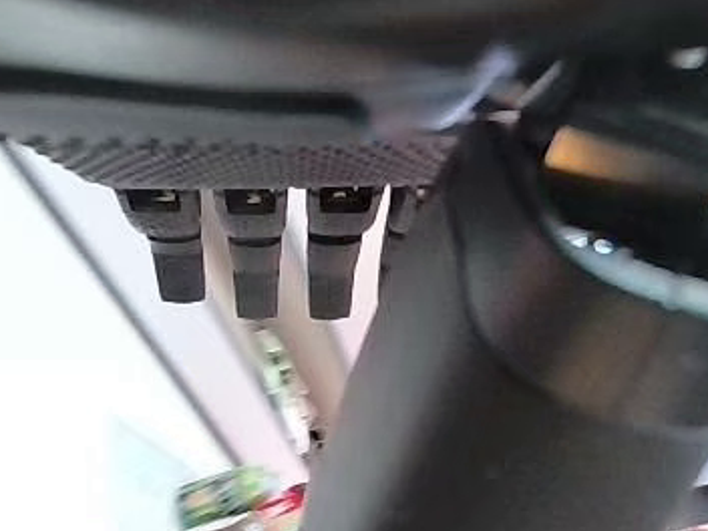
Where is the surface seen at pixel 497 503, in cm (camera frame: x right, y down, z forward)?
(1.5, 2.5, 6.5)

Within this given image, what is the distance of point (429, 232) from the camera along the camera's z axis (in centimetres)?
6.7

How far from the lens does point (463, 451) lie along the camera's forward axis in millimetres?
63

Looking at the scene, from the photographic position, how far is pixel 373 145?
0.076m

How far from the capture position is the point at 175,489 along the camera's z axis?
62.0 centimetres

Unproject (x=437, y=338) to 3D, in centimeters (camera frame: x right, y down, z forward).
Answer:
(0.8, 0.8, 6.3)

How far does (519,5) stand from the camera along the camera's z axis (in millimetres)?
55

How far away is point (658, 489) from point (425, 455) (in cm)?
2.3

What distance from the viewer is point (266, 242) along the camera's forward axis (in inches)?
6.17

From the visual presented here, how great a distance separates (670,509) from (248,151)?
63 millimetres

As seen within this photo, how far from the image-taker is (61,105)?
0.060 m

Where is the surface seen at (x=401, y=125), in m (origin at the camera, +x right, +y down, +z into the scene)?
(0.005, -0.014, 0.067)

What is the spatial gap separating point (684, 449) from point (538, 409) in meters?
0.015

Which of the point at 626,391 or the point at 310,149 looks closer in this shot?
the point at 626,391

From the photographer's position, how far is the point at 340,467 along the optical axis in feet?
0.253

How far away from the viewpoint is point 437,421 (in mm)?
64

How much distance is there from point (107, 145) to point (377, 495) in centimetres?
5.3

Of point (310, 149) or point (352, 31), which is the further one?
point (310, 149)
